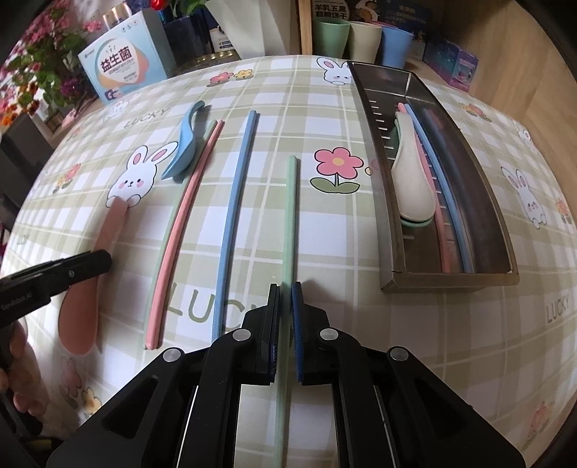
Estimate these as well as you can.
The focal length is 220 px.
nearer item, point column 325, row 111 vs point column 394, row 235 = point column 394, row 235
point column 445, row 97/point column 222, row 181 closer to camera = point column 222, row 181
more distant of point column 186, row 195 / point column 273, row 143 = point column 273, row 143
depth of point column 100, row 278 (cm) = 14.2
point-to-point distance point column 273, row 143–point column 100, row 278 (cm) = 19.9
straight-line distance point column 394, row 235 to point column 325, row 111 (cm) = 18.2
